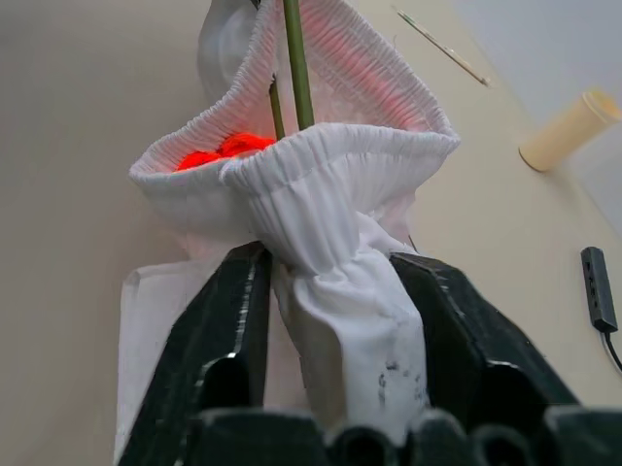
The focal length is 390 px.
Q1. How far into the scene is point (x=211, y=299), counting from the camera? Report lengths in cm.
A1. Roughly 6.6 cm.

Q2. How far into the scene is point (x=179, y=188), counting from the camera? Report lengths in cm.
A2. Roughly 9.7 cm.

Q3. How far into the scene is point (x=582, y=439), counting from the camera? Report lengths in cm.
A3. Roughly 5.4 cm.

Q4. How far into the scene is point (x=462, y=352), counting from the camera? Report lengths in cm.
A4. Roughly 5.9 cm.

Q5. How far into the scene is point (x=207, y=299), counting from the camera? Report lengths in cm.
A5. Roughly 6.6 cm.

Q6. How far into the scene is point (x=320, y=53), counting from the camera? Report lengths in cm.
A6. Roughly 14.6 cm.

